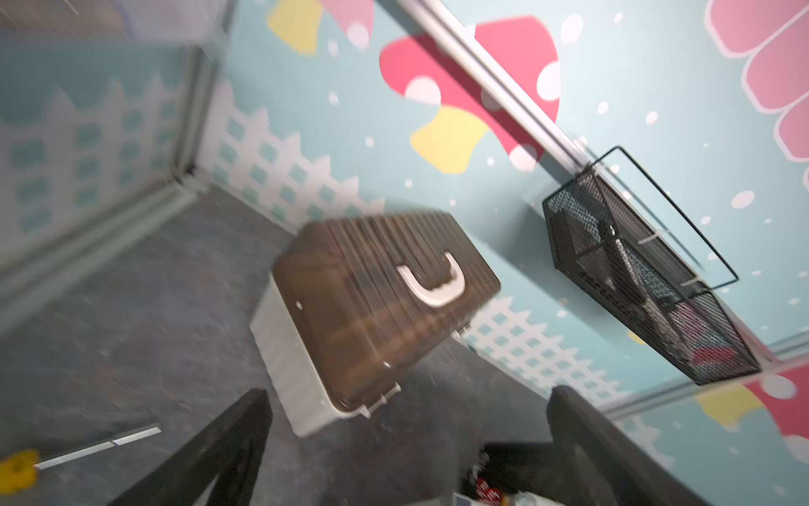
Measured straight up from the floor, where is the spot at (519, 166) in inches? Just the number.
13.9
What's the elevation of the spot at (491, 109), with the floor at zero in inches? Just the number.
15.1
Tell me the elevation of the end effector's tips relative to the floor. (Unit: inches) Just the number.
13.2
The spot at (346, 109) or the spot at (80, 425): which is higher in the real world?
spot at (346, 109)
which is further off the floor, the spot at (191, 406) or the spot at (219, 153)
spot at (219, 153)
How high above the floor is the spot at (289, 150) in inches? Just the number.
4.8
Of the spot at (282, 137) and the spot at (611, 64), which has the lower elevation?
spot at (282, 137)
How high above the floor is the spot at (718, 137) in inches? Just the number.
22.4
